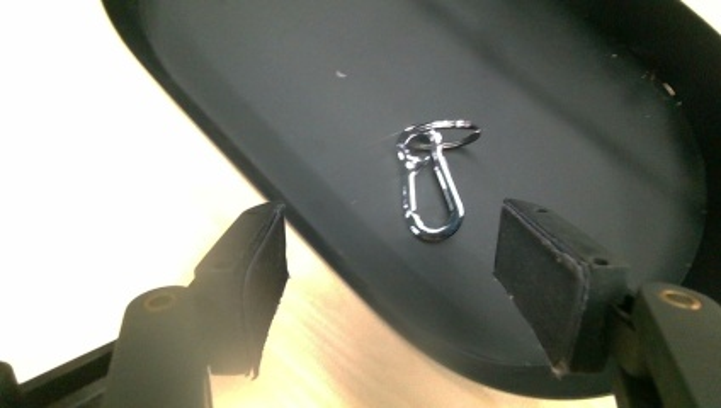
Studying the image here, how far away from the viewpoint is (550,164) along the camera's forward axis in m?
0.16

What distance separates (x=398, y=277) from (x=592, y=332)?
9.2cm

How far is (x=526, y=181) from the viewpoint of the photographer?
0.516 feet

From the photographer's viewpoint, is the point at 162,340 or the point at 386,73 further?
the point at 386,73

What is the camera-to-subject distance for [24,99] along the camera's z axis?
0.595 feet

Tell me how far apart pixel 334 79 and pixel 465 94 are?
5.9cm

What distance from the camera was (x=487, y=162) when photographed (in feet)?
0.52

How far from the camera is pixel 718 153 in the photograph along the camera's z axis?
0.482ft

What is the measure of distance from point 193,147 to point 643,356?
17.4 centimetres

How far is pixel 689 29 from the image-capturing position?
136 millimetres

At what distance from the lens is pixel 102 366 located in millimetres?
60

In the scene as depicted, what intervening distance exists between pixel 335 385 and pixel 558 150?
13.7 centimetres

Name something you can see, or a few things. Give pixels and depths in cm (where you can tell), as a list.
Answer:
- key ring [442,133]
- silver snap hook [432,194]: 15.9 cm

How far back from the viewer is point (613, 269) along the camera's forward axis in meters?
0.07

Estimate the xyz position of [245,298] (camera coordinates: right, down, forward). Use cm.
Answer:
(-2.2, 1.8, 7.0)

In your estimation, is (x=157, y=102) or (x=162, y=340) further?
(x=157, y=102)

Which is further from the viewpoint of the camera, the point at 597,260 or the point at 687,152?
the point at 687,152

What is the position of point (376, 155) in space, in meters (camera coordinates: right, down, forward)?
(0.007, -0.021, 0.163)
